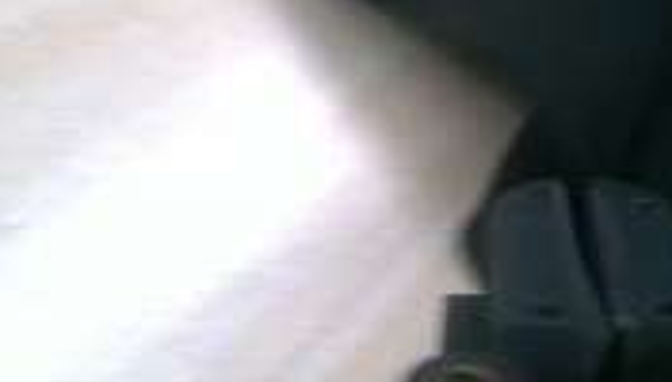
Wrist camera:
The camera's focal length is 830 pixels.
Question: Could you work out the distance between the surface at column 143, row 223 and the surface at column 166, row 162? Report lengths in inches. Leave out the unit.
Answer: 0.4

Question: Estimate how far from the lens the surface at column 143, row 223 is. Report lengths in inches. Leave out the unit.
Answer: 4.8

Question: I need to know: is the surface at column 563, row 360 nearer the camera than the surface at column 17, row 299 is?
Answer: yes

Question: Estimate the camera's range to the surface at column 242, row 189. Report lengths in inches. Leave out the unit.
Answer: 4.9

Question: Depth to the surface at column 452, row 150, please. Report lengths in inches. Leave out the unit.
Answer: 4.6

